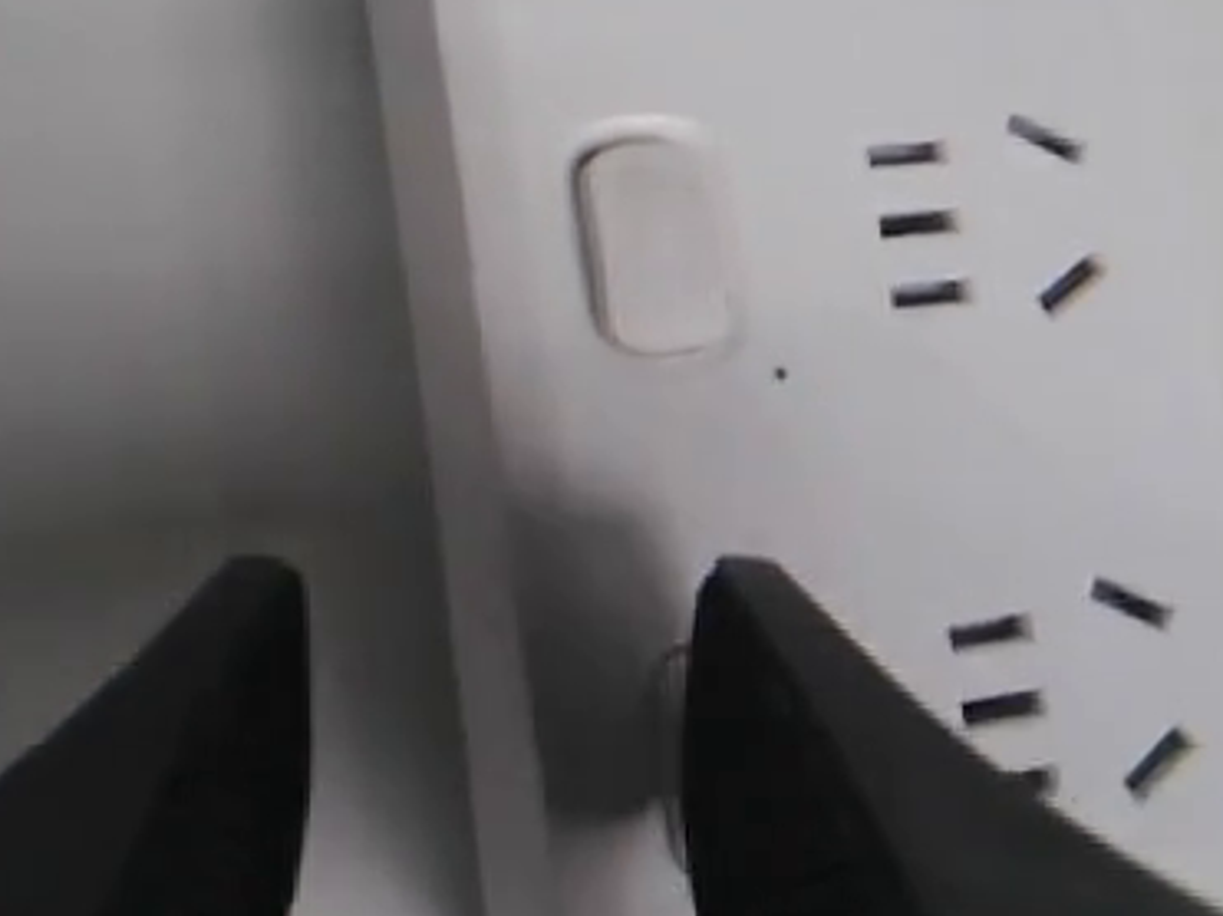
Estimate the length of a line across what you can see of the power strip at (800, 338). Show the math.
Real size ≈ 7.1 cm
Endpoints: (427, 387), (1191, 287)
Size in pixels = √((1191 - 427)² + (387 - 287)²) = 771 px
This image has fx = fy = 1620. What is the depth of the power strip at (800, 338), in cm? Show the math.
Depth = focal length × real size / size in pixels = 1620 × 7.1 / 771 = 14.9 cm
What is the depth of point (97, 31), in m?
0.156
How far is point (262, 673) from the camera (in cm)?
10.0
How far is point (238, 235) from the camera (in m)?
0.157
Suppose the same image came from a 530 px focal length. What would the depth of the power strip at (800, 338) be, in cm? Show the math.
Depth = focal length × real size / size in pixels = 530 × 7.1 / 771 = 4.9 cm
